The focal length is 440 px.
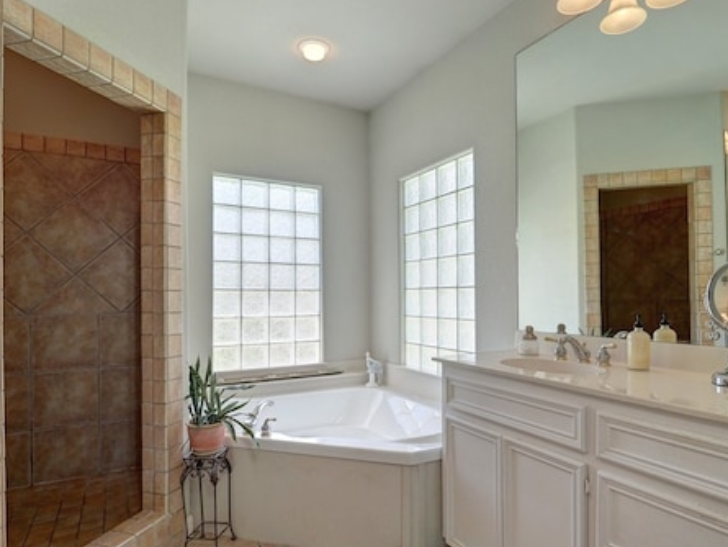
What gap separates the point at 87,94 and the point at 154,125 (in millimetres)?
1083

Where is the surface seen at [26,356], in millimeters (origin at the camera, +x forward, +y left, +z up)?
(2647, 2029, -506)

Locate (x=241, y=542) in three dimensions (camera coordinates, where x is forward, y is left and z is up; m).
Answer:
(2.16, 0.62, -1.36)

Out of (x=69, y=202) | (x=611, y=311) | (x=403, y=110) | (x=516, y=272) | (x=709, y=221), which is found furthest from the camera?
(x=403, y=110)

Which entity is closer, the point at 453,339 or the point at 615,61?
the point at 615,61

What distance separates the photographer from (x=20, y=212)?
2.69m

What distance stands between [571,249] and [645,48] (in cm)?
85

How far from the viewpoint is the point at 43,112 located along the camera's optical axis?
2769 millimetres

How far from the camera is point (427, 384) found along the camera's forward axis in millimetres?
2984

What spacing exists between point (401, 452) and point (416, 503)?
0.82 feet

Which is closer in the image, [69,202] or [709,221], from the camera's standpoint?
[709,221]

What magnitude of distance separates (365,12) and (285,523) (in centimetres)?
272

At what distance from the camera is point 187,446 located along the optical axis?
222cm

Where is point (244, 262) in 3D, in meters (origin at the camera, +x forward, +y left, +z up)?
(3.27, 0.88, 0.07)

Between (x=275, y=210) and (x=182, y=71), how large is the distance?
49.4 inches

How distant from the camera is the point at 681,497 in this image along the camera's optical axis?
3.66 ft

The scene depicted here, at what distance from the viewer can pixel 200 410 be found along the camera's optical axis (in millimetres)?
2163

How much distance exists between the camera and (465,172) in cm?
279

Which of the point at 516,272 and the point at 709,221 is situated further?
the point at 516,272

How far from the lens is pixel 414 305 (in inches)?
129

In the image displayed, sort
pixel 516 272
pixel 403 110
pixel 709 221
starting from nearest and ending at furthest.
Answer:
pixel 709 221 → pixel 516 272 → pixel 403 110

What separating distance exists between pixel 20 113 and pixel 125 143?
55 centimetres

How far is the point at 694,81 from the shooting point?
5.45 ft
